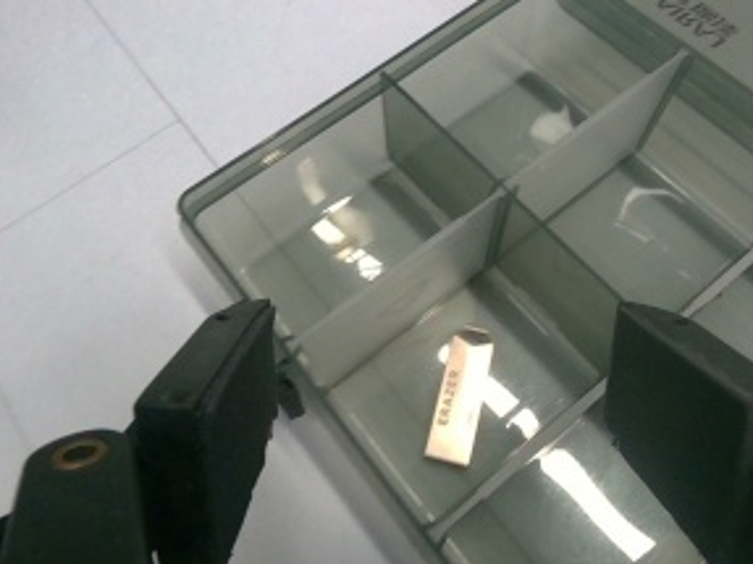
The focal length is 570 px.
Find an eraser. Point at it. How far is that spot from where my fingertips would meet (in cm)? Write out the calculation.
Where the fingertips would meet: pixel (435, 347), depth: about 11.2 cm
Eraser: pixel (460, 394), depth: about 15.3 cm
Ahead = object depth - fingertip depth = 15.3 - 11.2 = 4.1 cm
Right of the fingertips: about 1.0 cm
Down from the fingertips: about 1.5 cm
Distance = sqrt(ahead^2 + right^2 + down^2) = sqrt(4.1^2 + 1.0^2 + 1.5^2) = 4.5 cm
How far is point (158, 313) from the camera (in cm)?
17.4
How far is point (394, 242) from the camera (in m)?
0.176
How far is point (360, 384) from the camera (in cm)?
16.0
